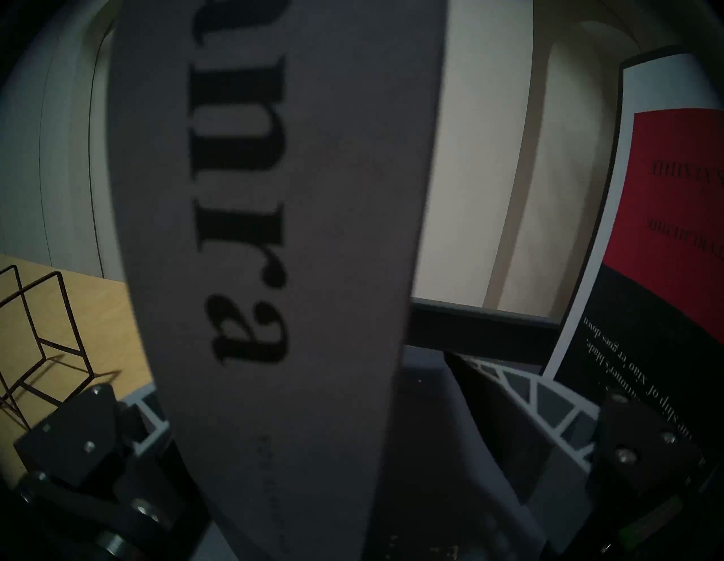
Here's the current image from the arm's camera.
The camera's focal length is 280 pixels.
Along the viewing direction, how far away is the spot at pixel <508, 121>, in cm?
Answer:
101.4 centimetres from the camera.
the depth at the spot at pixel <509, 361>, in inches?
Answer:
Estimated at 10.8 inches.
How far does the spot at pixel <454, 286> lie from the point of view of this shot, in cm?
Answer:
Somewhere near 128.3 centimetres.
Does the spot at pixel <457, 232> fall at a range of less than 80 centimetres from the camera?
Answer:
No.
